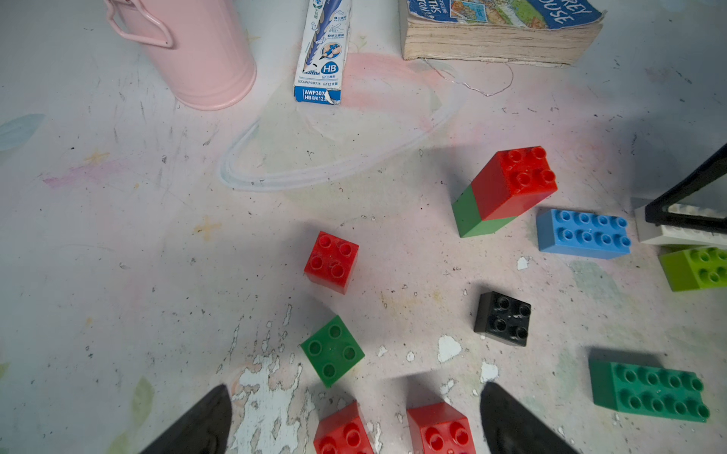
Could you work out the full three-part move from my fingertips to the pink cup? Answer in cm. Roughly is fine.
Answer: 13 left; 14 up; 19 forward
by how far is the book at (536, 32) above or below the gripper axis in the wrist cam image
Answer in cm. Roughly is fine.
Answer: 15 up
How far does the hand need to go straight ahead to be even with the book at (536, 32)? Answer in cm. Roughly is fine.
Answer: 26
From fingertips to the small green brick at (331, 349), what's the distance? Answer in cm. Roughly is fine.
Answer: 8
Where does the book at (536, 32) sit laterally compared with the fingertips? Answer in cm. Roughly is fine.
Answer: 19 right
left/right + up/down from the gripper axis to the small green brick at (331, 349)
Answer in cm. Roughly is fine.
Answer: 2 left; 5 down
